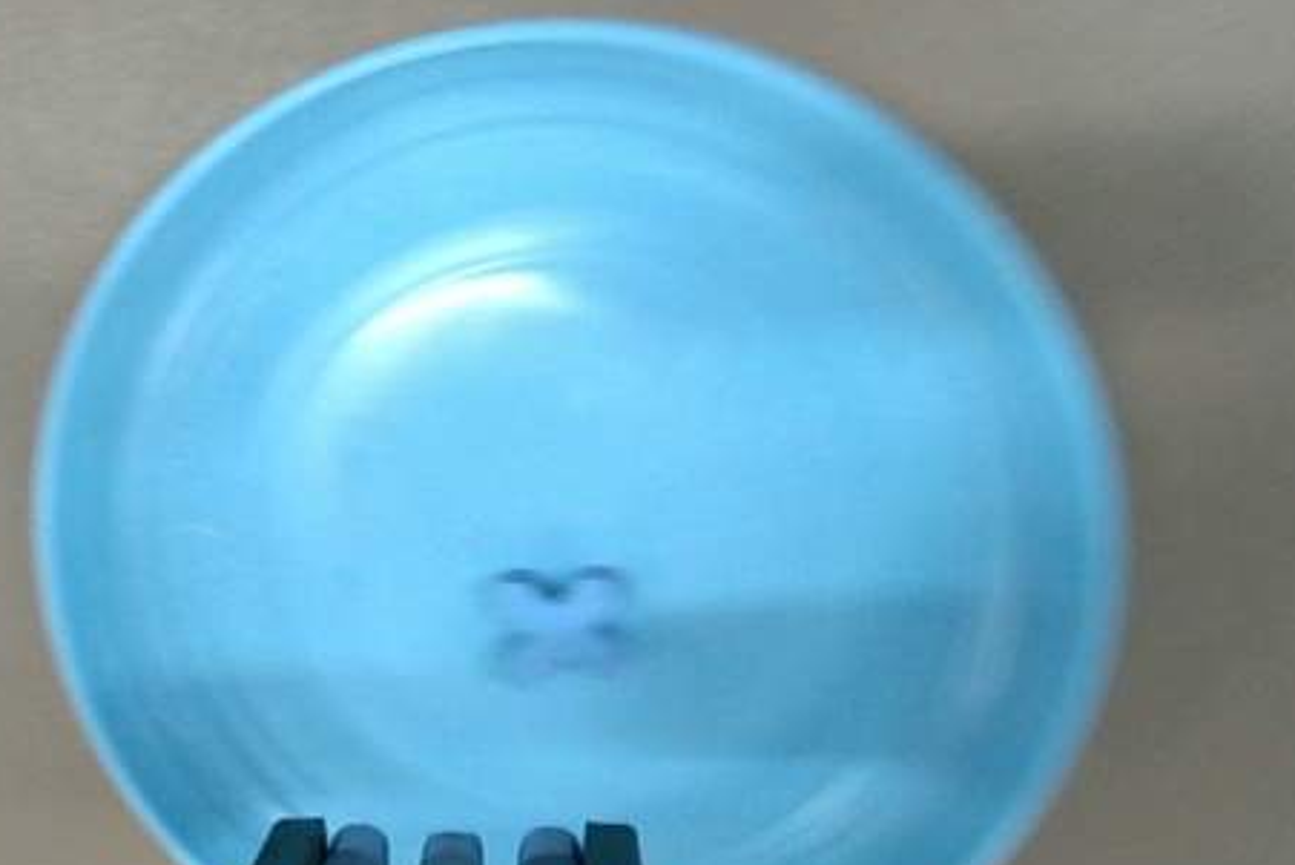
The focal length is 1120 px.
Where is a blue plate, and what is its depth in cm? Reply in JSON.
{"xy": [572, 432], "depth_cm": 22.0}
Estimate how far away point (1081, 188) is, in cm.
20.3
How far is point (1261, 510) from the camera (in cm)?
21.6
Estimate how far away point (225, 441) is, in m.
0.227
